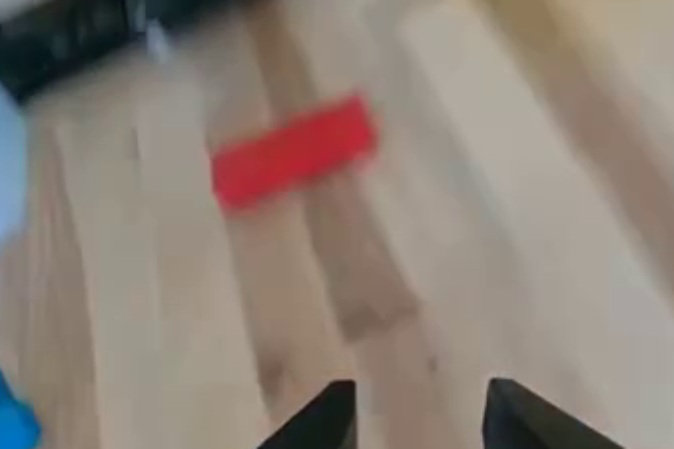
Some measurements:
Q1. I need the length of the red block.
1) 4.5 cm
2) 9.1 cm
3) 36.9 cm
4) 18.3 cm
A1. 2

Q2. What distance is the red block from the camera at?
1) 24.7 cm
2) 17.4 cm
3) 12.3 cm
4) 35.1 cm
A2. 4

